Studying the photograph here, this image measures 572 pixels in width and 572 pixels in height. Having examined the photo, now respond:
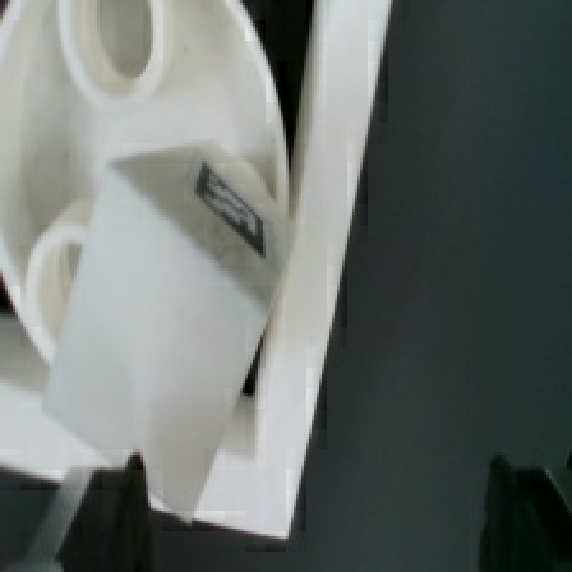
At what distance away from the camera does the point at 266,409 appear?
162mm

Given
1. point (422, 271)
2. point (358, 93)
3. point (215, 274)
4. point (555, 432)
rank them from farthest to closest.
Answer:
1. point (555, 432)
2. point (422, 271)
3. point (358, 93)
4. point (215, 274)

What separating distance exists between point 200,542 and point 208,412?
0.438 ft

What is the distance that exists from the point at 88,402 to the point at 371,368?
14.0 cm

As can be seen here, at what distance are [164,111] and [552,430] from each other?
0.218 metres

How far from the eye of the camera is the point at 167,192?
0.286 ft

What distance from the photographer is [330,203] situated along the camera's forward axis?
0.148 m

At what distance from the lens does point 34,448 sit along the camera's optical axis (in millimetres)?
153

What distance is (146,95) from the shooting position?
0.137 meters

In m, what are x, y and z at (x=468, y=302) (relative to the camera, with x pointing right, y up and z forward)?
(0.087, -0.006, 0.198)

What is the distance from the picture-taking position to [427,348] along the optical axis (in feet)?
0.656

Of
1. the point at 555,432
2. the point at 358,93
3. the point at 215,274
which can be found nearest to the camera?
the point at 215,274

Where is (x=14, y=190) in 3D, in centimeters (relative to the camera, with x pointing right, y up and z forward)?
(-10.0, 1.9, 14.7)

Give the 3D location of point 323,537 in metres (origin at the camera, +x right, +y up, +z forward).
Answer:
(0.018, -0.077, 0.215)

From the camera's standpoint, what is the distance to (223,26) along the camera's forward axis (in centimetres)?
14.9

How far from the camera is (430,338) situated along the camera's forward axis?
199 mm

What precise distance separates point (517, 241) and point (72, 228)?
0.630ft

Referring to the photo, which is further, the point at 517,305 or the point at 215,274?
the point at 517,305

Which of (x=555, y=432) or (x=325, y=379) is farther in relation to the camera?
(x=555, y=432)

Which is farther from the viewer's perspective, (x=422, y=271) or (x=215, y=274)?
(x=422, y=271)

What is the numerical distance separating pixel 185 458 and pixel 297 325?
72 mm

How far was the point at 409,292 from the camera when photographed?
0.193 m
